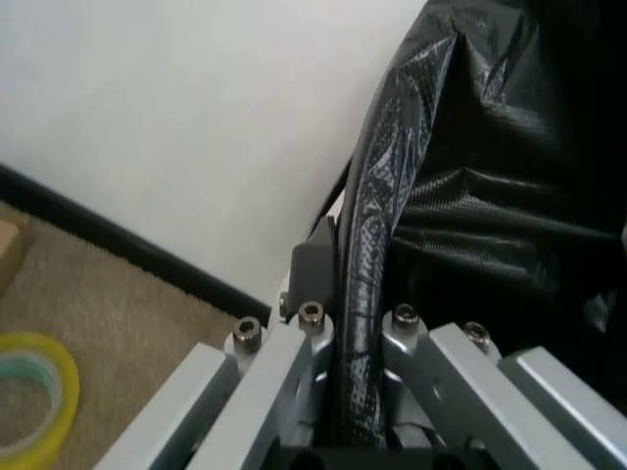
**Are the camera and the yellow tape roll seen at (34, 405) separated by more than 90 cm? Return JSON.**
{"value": false}

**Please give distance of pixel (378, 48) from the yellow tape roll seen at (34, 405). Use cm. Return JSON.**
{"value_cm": 50.9}

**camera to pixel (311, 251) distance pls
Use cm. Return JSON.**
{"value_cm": 11.8}

